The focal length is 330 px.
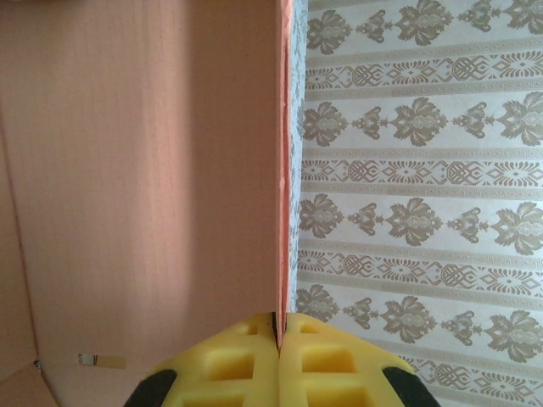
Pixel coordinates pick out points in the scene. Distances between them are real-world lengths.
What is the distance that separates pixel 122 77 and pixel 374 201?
434mm

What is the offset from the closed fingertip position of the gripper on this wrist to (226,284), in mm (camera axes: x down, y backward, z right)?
(-9, -16, -17)

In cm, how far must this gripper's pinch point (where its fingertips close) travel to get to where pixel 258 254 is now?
2.4

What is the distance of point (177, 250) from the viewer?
10.9cm

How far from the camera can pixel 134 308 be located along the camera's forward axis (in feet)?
0.378

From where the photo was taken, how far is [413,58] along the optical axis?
466mm

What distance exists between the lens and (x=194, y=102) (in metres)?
0.100

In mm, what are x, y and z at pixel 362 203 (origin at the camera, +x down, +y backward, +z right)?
(1, -493, 132)

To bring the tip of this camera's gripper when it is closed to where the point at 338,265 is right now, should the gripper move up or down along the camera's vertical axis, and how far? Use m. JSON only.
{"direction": "down", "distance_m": 0.060}

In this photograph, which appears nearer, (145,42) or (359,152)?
(145,42)

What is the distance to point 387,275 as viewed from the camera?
0.483 metres

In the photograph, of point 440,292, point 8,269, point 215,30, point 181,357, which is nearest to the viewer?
point 181,357

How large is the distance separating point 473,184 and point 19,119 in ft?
1.602

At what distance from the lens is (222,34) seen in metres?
0.095

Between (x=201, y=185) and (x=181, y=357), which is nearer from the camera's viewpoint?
(x=181, y=357)

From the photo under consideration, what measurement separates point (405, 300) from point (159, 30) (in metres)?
0.479

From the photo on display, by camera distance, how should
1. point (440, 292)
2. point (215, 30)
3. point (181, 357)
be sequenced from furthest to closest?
1. point (440, 292)
2. point (215, 30)
3. point (181, 357)

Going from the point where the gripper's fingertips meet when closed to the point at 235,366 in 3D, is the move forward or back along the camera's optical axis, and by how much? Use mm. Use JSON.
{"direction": "back", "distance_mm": 22}

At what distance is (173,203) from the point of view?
0.347 ft

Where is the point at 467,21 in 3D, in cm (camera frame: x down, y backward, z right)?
(-24.6, -44.4, 26.2)

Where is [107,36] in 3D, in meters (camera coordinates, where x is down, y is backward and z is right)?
(-0.051, -0.100, -0.051)

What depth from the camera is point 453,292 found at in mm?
455

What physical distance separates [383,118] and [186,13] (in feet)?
1.421

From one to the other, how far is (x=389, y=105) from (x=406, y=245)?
0.204 metres

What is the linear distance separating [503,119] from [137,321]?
495 millimetres

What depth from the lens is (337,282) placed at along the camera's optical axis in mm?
508
